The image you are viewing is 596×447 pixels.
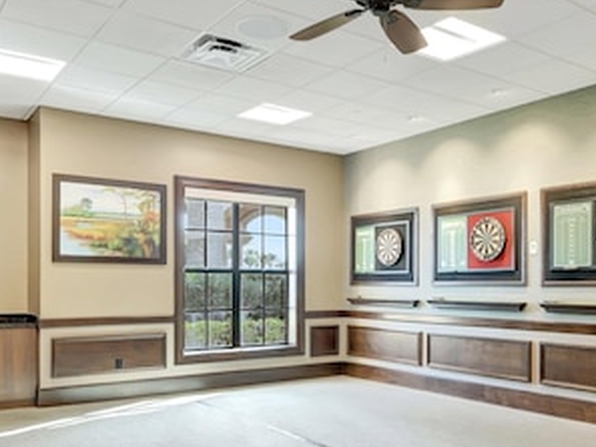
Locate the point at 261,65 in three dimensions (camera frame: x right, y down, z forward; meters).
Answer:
(-0.30, -1.37, 5.44)

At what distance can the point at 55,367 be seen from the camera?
6.55 metres

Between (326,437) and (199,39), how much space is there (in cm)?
344

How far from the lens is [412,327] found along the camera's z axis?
7.51 m

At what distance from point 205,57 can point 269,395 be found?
3856 millimetres

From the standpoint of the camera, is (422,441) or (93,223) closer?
(422,441)

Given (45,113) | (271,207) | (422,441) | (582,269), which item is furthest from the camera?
(271,207)

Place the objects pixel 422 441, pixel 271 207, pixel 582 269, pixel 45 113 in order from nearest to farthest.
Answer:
pixel 422 441 → pixel 582 269 → pixel 45 113 → pixel 271 207

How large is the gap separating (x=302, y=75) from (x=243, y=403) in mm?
3501

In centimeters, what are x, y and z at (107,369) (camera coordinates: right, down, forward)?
(-216, 169, 685)

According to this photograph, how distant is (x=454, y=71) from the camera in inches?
215

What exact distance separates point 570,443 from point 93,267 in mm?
5250

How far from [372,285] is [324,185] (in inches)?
64.9

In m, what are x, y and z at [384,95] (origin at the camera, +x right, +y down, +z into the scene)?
(0.89, -1.28, 6.17)

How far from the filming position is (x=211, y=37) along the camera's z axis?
4.89 m

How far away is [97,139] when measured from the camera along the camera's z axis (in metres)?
7.13

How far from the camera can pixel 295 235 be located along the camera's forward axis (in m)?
8.56

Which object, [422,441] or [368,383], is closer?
[422,441]

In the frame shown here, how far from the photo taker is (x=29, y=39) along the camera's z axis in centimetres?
501

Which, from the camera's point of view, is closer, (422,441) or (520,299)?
(422,441)

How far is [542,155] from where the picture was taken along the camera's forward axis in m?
6.27

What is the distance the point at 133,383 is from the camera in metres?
6.98

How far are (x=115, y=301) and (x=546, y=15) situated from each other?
530 centimetres
